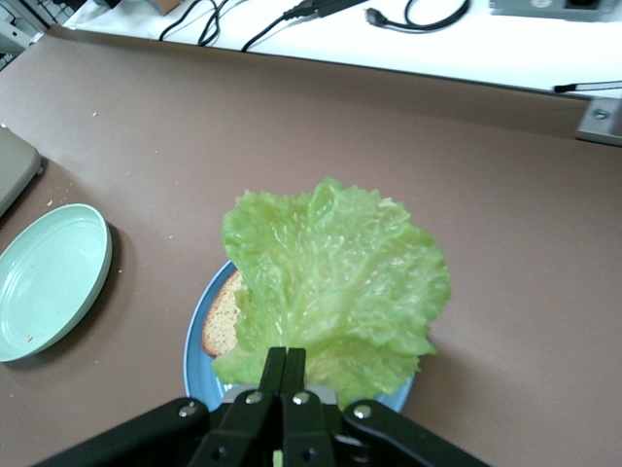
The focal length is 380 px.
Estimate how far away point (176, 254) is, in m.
0.42
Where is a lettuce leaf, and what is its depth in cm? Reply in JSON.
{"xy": [346, 281], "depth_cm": 17.2}
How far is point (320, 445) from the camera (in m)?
0.09
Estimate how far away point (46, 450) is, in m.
0.36
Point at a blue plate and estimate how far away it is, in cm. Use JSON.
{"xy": [204, 386], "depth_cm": 31.7}
